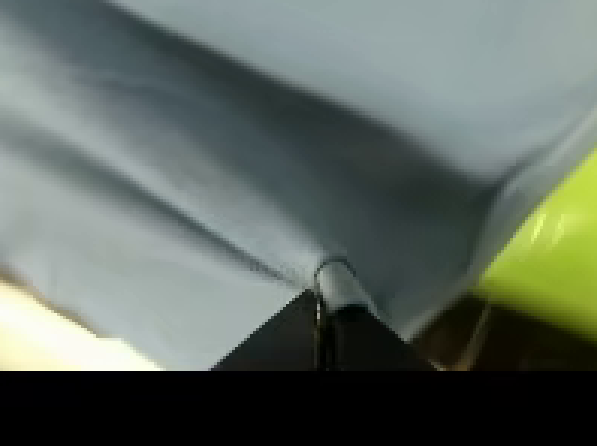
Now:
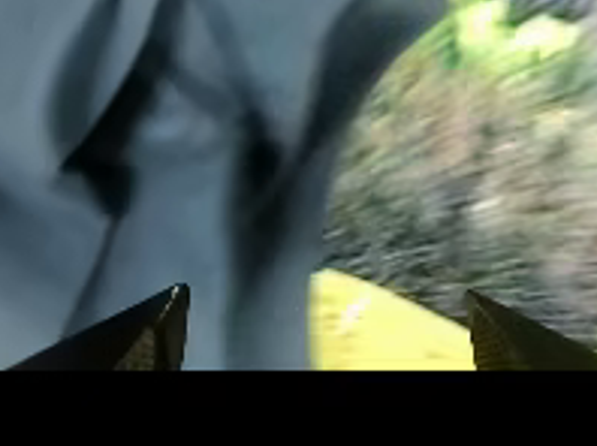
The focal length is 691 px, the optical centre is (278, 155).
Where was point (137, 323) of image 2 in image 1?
on the gripper
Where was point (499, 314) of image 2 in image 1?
on the gripper
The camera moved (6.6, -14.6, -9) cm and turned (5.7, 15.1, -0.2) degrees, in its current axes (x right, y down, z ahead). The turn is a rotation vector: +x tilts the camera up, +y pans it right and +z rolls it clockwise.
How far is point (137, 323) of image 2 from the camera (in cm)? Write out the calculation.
Same point in image 1: it moves with the camera, so can't triangulate
Estimated depth ≈ 16.2 cm
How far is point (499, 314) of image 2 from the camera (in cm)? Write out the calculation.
Same point in image 1: it moves with the camera, so can't triangulate
Estimated depth ≈ 16.9 cm
